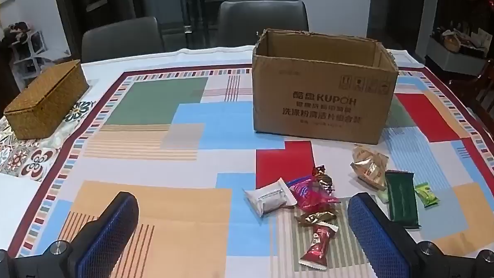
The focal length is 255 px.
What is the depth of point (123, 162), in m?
0.43
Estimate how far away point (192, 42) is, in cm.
169.9
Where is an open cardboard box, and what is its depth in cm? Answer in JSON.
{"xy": [322, 93], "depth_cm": 38.5}
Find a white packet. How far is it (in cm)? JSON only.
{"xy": [270, 198], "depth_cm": 32.6}
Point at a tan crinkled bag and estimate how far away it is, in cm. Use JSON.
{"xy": [369, 164], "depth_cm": 34.5}
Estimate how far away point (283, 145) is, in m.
0.44
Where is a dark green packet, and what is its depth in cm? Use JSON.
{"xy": [402, 200], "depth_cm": 30.5}
